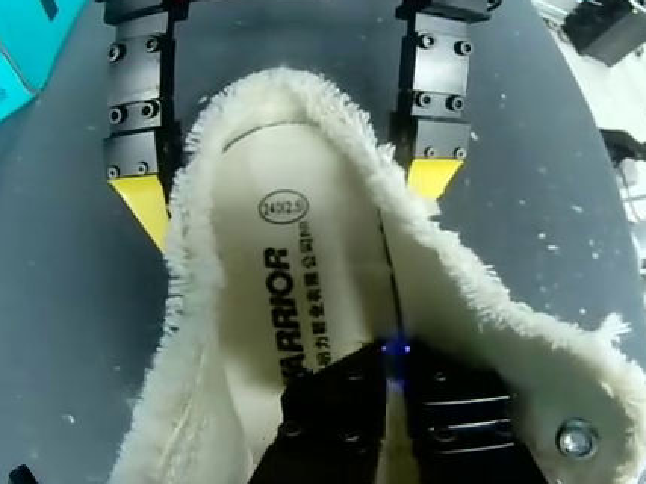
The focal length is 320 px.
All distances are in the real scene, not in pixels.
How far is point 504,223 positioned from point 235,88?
0.446 feet

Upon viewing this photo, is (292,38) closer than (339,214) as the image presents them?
No

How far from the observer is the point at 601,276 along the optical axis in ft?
0.464

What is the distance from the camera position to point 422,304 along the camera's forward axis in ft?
0.320

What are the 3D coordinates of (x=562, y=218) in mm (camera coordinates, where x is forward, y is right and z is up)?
(146, 135, 13)

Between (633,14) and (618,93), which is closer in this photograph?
(633,14)

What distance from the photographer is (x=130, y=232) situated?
126mm

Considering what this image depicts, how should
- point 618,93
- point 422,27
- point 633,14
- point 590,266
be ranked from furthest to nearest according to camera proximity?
point 618,93 > point 633,14 > point 590,266 > point 422,27

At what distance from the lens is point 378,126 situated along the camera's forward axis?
14.5 centimetres

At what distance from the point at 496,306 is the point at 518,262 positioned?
91 millimetres

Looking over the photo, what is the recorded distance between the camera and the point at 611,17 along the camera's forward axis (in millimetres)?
898

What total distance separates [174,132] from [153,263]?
0.191 feet

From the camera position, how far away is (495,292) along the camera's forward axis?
0.069 m

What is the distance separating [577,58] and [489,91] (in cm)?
205.7

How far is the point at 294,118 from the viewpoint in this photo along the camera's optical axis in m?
0.104

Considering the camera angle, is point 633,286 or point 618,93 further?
point 618,93

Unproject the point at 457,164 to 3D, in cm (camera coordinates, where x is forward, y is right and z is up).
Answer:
(9.9, 4.5, 2.7)

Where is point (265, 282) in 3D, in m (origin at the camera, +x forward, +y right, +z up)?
(0.106, -0.020, -0.013)

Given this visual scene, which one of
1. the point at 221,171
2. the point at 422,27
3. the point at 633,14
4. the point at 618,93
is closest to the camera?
the point at 422,27

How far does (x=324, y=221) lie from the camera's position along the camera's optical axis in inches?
4.16

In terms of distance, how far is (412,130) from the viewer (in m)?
0.094

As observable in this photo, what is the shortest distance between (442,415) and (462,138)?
0.085 metres

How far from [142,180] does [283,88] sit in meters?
0.053
